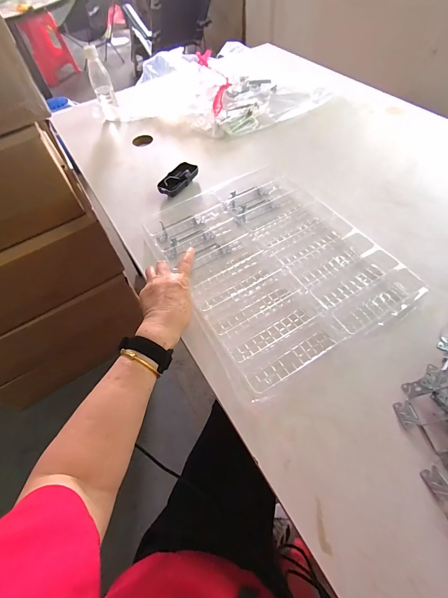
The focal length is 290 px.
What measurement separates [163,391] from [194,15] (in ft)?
8.041

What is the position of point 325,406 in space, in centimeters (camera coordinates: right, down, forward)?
(14.0, 14.9, 39.6)

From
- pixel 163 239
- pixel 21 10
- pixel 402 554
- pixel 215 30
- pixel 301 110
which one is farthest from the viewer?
pixel 215 30

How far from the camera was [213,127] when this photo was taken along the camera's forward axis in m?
0.786

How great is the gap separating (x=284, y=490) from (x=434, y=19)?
191.9cm

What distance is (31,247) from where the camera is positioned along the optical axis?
2.534 ft

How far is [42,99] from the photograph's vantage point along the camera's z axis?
23.43 inches

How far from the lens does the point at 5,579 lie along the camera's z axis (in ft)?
0.604

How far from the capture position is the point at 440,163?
0.673 meters

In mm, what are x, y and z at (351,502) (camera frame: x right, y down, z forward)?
(149, 239, 335)

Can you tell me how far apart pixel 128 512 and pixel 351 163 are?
1.191 meters

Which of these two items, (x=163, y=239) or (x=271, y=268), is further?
(x=163, y=239)

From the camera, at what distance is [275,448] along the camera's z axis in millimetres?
376

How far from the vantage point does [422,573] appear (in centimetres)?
30.0

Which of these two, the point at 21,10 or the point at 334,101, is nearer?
the point at 334,101

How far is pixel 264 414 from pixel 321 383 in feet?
0.309

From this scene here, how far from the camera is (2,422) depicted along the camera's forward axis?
106.1 cm

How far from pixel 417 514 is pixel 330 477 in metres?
0.097

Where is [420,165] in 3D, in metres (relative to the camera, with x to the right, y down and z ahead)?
(0.461, -0.312, 0.669)

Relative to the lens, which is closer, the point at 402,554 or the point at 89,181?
the point at 402,554

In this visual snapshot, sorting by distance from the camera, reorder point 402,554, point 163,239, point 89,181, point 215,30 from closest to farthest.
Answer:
point 402,554 < point 163,239 < point 89,181 < point 215,30

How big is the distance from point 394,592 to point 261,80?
45.66 inches

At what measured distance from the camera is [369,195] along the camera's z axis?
0.612 meters
